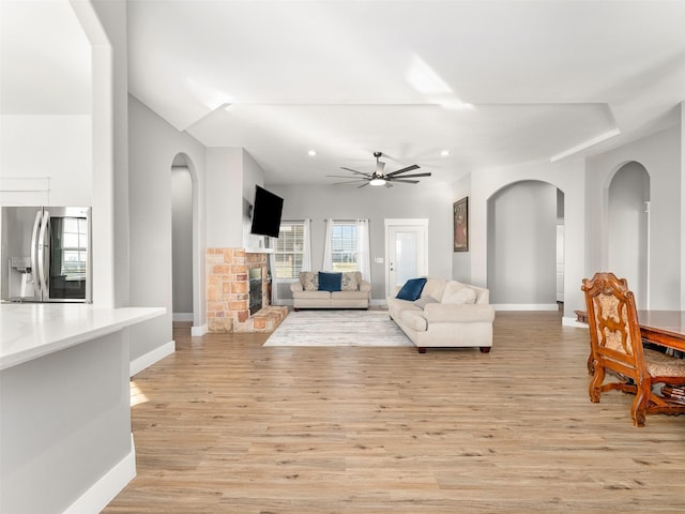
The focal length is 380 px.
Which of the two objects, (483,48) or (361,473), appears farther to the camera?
(483,48)

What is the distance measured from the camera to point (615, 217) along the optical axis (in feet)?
21.2

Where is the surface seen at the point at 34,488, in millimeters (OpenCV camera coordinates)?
(-1178, 887, 1450)

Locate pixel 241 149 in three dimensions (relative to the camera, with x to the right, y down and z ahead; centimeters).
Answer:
(-157, -167, 587)

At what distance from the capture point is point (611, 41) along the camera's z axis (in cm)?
282

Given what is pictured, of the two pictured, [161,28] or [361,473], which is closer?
[361,473]

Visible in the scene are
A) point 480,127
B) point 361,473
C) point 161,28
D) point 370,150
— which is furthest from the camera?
point 370,150

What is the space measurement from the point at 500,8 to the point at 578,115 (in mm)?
2794

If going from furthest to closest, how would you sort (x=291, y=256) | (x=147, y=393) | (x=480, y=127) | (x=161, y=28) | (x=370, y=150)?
(x=291, y=256)
(x=370, y=150)
(x=480, y=127)
(x=147, y=393)
(x=161, y=28)

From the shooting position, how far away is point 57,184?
3986 mm

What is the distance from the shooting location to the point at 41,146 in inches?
157

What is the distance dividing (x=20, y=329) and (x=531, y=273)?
8.42 meters

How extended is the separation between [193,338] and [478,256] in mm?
5327

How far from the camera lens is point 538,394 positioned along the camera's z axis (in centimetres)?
327

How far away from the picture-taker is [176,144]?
4.75 meters

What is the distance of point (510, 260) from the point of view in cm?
806

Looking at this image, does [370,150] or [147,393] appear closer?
[147,393]

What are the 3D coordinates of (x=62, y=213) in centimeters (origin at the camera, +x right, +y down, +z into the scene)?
(-260, -40, 351)

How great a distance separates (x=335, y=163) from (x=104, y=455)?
19.0 feet

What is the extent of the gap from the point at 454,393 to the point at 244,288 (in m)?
3.66

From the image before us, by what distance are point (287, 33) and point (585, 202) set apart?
560 centimetres

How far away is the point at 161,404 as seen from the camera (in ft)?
9.90

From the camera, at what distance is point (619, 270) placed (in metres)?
6.36
